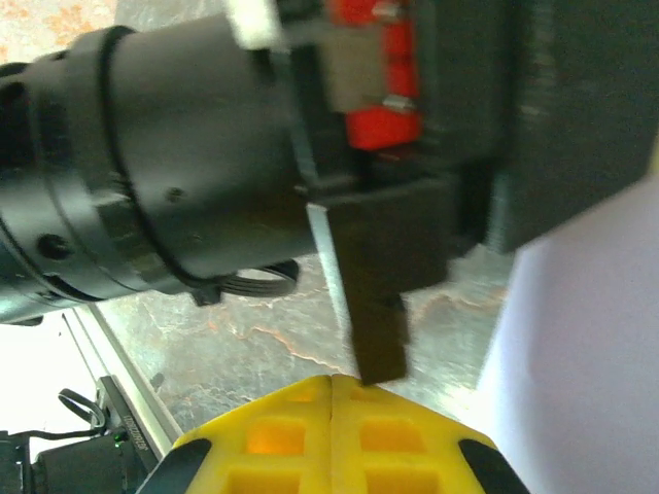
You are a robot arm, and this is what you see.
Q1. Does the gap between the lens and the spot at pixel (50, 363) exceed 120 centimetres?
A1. No.

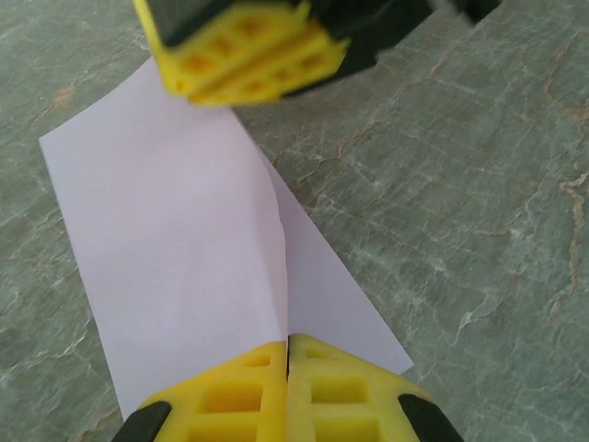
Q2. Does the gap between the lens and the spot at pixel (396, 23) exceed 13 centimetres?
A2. No.

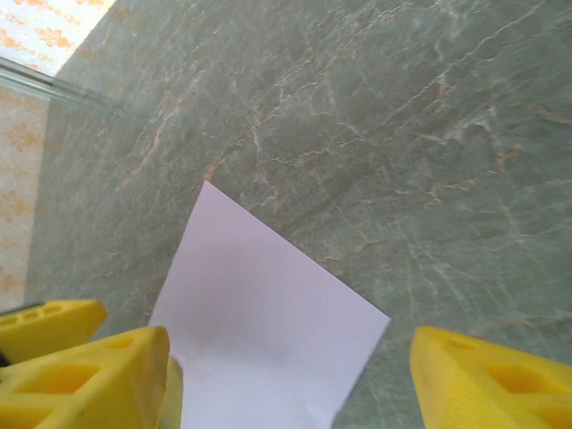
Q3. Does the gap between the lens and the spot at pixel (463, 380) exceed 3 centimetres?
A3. Yes.

